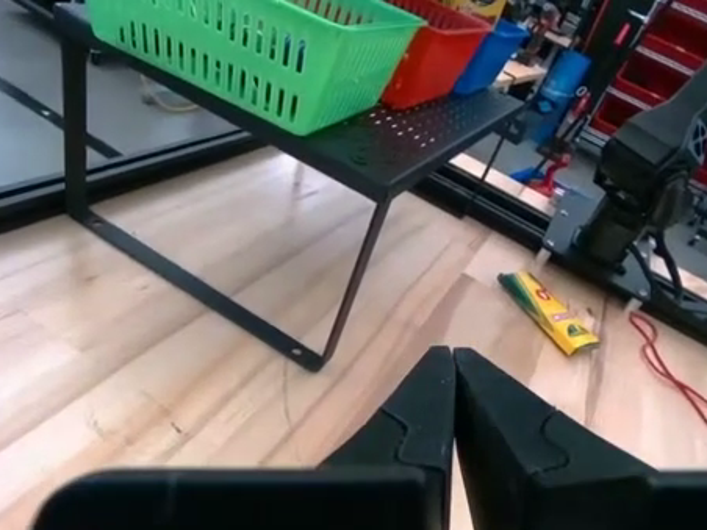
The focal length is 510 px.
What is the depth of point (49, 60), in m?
2.296
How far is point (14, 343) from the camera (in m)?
0.261
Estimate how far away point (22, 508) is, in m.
0.205
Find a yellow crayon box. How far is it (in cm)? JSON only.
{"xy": [548, 310], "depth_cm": 45.0}
